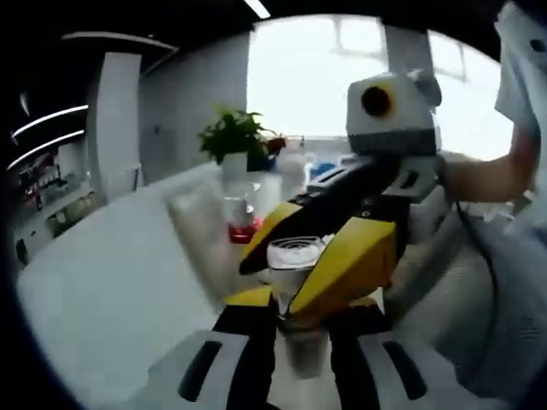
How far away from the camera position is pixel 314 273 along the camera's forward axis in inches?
2.45

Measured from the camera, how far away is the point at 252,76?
2.10m

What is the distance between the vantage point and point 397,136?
107 mm

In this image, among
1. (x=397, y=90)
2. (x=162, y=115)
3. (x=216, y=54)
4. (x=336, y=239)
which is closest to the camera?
(x=336, y=239)

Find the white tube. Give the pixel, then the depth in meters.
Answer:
(201, 232), 0.129 meters

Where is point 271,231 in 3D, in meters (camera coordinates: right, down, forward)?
(-0.001, 0.014, 0.101)

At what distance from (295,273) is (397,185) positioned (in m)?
0.07

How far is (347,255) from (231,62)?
285.3cm

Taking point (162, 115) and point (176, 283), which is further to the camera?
point (162, 115)

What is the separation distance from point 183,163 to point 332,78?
7.896 ft

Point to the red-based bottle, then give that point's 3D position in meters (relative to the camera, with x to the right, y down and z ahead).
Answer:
(241, 221), at (-0.030, 0.015, 0.179)

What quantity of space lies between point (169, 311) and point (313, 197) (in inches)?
10.39

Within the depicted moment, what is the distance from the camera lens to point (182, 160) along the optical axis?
2.63 m

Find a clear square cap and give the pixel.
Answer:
(297, 262)

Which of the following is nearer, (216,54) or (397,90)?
(397,90)

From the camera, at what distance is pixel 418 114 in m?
0.09

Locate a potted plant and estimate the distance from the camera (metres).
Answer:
(230, 138), 0.841 metres

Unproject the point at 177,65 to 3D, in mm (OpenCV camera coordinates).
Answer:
(-1577, -2159, 2094)

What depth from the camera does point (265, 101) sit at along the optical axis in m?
2.20

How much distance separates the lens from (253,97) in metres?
2.20

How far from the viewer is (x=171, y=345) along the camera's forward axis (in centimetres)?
16.6
